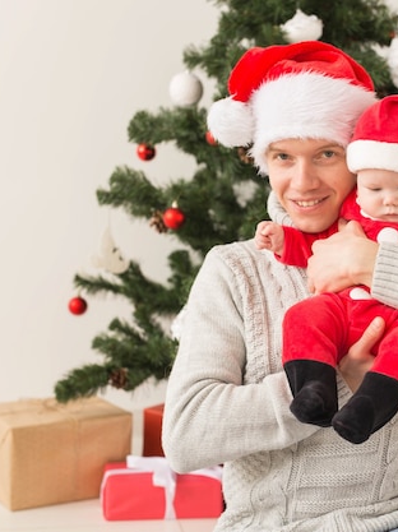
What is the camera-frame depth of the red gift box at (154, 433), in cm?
276.0
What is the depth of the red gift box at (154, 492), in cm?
253.5
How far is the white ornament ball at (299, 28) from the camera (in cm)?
227.5
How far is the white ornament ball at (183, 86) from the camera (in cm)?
249.6
